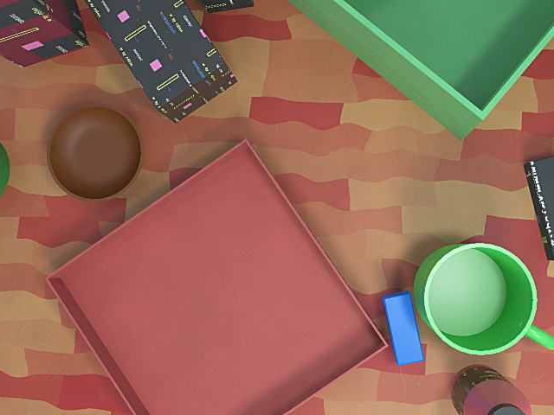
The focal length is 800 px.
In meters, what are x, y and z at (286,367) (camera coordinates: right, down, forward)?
(0.009, 0.146, 0.732)

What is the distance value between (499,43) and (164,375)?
432 millimetres

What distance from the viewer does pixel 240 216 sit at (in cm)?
74.3

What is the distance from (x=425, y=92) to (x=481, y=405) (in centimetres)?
25.7

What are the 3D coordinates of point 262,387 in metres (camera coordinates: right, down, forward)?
(-0.013, 0.165, 0.733)

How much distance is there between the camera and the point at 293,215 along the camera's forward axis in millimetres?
738

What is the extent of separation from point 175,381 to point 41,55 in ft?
1.074

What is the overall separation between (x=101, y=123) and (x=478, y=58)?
354 millimetres

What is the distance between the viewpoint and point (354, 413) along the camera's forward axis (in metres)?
0.727

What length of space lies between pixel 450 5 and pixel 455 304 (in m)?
0.274

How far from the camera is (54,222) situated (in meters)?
0.761

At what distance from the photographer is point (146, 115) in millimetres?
758

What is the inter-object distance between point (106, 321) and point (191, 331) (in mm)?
81

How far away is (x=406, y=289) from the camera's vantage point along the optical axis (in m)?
0.729

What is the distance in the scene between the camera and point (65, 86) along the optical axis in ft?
2.516

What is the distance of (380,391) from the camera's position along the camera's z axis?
726 mm

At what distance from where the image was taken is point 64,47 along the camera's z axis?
2.456 ft

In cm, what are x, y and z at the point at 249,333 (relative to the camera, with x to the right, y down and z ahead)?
(-2.5, 11.5, 73.6)
